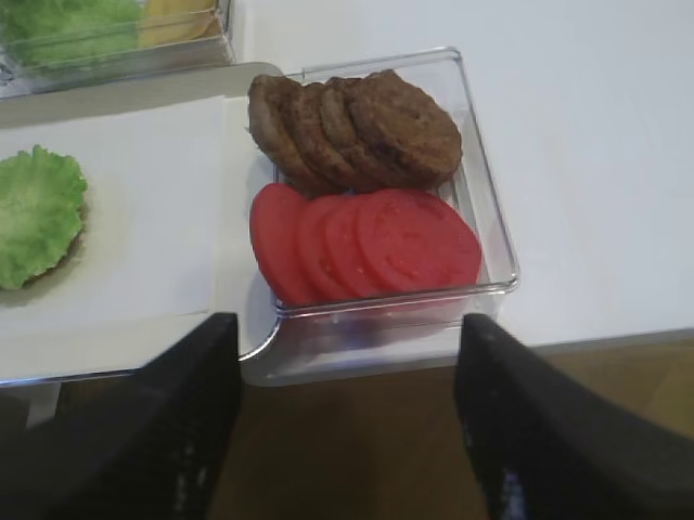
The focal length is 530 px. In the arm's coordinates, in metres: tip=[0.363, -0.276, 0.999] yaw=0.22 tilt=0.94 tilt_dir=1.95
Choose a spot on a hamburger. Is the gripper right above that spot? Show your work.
Hamburger: at (38, 215)
Where the gripper would land: (418, 470)
Offset right in the picture: about -0.250 m
Offset up in the picture: about 0.168 m
Picture right, in the arm's axes = (cos(yaw), sin(yaw)) = (cos(0.22), sin(0.22)) = (0.976, 0.218)
Picture up, in the arm's axes = (-sin(yaw), cos(yaw)) = (-0.218, 0.976)
Move = offset right * picture right + offset up * picture up = -0.250 * (0.976, 0.218) + 0.168 * (-0.218, 0.976) = (-0.281, 0.109) m
New position = tip + move = (0.363, -0.276) + (-0.281, 0.109) = (0.082, -0.167) m
Distance to move = sqrt((-0.281)^2 + 0.109^2) = 0.301 m
Lined up (within 0.02 m)? 0.301 >= 0.02, so no
